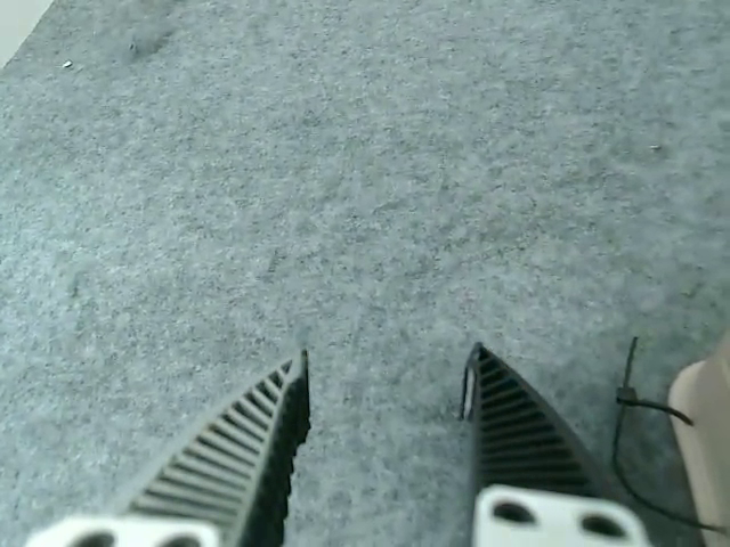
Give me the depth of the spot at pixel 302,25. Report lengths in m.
0.352 m.
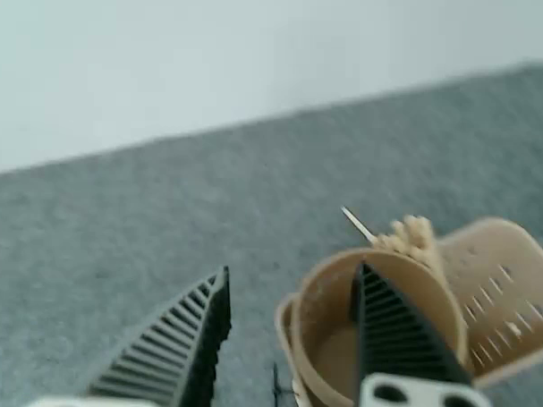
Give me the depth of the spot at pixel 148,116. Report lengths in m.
0.562 m.
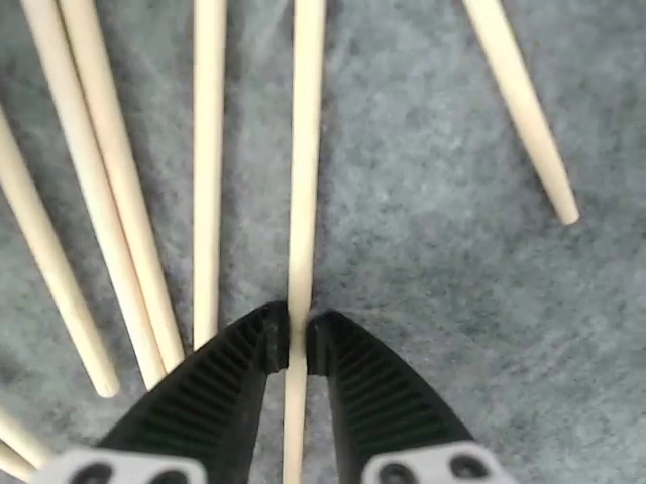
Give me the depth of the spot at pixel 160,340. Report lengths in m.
0.125 m.
